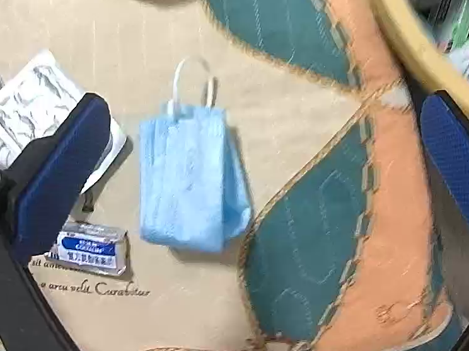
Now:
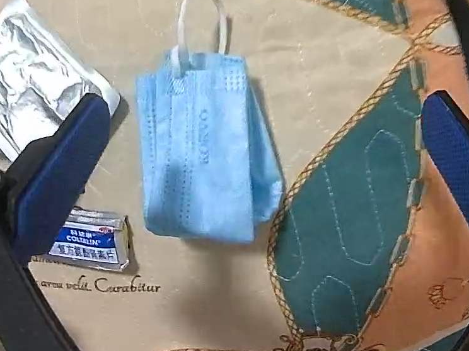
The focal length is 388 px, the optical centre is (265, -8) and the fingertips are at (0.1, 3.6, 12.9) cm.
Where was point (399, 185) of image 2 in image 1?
[349, 218]
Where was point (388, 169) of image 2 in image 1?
[339, 205]
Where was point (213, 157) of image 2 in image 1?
[195, 185]
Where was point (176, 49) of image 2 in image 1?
[172, 101]
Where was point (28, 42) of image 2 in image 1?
[53, 88]
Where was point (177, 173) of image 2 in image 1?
[167, 197]
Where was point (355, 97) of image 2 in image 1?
[313, 146]
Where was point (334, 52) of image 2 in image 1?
[297, 109]
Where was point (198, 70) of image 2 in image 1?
[188, 118]
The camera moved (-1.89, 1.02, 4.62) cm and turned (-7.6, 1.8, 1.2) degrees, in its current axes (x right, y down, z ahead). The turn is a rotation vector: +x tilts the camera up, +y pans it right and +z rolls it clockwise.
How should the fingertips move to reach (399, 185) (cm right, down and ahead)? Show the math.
In image 1: (349, 218)
Lens distortion: too large to triangulate
Depth by eye: about 15.3 cm
Right of the camera: about 6.1 cm
Down from the camera: about 8.8 cm
Offset = (right, down, depth) - fingertips = (6.1, 8.8, 15.3) - (0.1, 3.6, 12.9) = (6.0, 5.2, 2.4) cm
Between the fingers? no
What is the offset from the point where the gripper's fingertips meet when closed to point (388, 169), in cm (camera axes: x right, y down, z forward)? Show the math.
In image 1: (339, 205)
Lens distortion: large, but it mostly cancels out here
Corrected for the turn = (339, 205) rotated by (7.6, -1.8, -1.2) degrees = (326, 140)
Shift in x = 326 - 388 = -62 px
Pixels from centre = 326 - 265 = 61 px
Depth = (focal length * move right - pixels from centre * move ahead) / shift = (388 * (-1.89) - 61 * 4.62) / (-62) = (-733.32 - 281.82) / (-62) = -1015.14 / (-62) = 16.4 cm
Right of the camera: about 5.9 cm
Down from the camera: about 8.4 cm
Offset = (right, down, depth) - fingertips = (5.9, 8.4, 16.4) - (0.1, 3.6, 12.9) = (5.8, 4.8, 3.5) cm
Between the fingers? no
